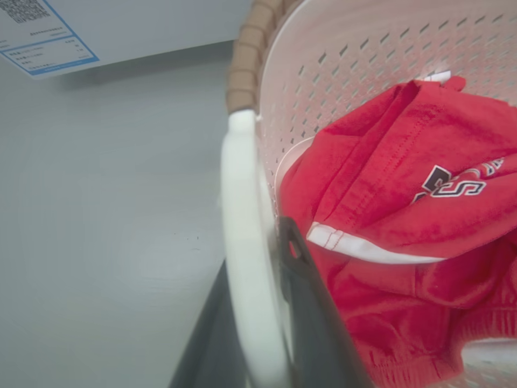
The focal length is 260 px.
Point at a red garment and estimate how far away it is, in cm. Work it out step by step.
Location: (463, 248)
Edge pixels: (436, 83), (464, 343)
Span in pixels = sqrt((464 - 436)^2 + (343 - 83)^2) = 262 px
Physical span ≈ 16.8 cm
Depth = focal length * physical span / span in pixels = 260 * 16.8 / 262 = 16.7 cm
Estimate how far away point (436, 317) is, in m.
0.17
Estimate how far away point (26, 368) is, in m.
0.27
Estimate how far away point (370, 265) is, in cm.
17.7
